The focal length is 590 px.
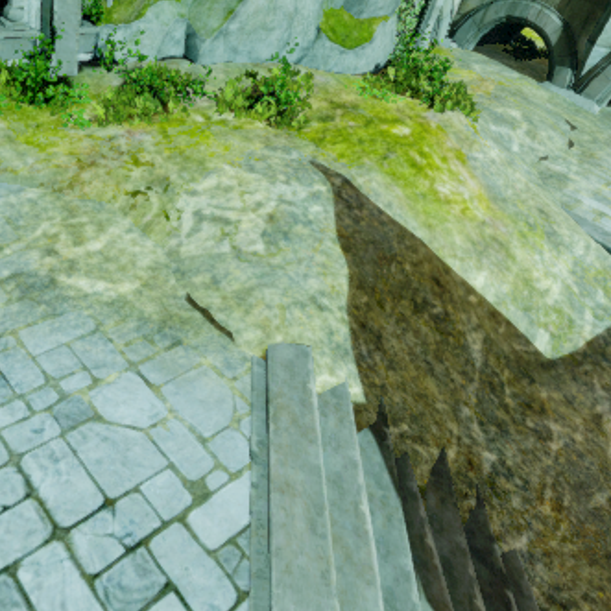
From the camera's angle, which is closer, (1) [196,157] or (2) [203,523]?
(2) [203,523]

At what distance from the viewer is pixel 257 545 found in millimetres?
5954

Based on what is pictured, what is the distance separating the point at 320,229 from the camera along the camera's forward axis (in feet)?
31.1

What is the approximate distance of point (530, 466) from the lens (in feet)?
29.9

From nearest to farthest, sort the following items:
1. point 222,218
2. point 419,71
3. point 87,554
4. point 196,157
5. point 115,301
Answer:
1. point 87,554
2. point 115,301
3. point 222,218
4. point 196,157
5. point 419,71

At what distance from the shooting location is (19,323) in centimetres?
689

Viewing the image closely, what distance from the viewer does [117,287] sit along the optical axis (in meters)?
7.89

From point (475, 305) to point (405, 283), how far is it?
1438mm

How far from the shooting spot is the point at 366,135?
11.9m

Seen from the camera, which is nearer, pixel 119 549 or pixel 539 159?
pixel 119 549

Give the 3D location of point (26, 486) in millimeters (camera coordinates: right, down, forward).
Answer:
(-2684, 1714, 5560)

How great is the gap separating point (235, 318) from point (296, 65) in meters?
8.16

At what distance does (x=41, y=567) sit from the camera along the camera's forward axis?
16.8ft

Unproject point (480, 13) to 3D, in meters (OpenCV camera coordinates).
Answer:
(6.43, -10.97, 22.13)

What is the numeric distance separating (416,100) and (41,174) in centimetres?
890

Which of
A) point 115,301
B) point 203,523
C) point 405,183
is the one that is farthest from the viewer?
point 405,183

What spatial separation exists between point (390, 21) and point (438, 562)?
1239 cm

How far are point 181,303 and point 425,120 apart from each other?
7797mm

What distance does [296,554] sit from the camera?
19.6 feet

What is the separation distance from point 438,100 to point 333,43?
2.76 meters

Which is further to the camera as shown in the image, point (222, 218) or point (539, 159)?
point (539, 159)

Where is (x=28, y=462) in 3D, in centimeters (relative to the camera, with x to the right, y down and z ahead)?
(-276, 154, 572)

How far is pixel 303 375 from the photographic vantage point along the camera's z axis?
7.69 meters
